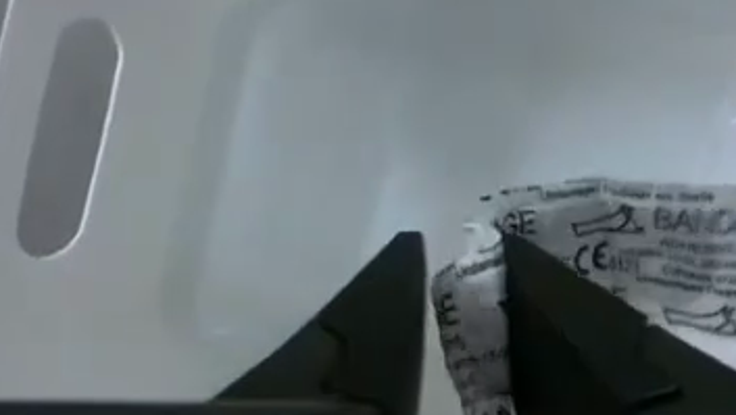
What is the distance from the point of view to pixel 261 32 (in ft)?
0.665

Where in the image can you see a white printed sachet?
(645,247)

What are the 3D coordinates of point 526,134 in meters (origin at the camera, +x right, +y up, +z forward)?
(0.042, 0.019, 0.176)

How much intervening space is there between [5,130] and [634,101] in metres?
0.147

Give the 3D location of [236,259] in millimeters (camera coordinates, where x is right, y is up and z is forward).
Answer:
(-39, -15, 207)

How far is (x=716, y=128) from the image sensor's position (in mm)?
158

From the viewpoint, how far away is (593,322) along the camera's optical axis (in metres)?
0.075

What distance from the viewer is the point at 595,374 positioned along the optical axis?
65 millimetres

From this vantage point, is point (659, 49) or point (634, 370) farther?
point (659, 49)

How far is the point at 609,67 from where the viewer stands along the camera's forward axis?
16.8 cm

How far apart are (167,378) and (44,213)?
0.180ft

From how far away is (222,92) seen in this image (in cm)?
20.2

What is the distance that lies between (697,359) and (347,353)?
0.035 metres

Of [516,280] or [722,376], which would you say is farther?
[516,280]

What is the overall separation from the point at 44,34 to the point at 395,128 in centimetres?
9.0

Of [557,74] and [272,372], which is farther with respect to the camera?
[557,74]

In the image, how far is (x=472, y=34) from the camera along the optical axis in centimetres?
18.2

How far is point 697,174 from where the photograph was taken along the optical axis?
160 mm
